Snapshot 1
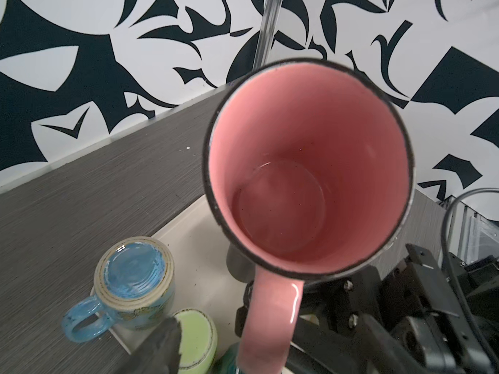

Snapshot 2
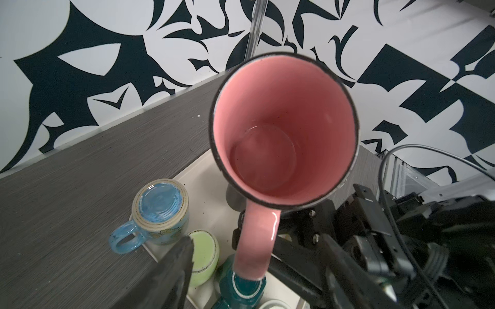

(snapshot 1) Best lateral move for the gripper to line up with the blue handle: left.
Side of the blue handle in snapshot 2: left.
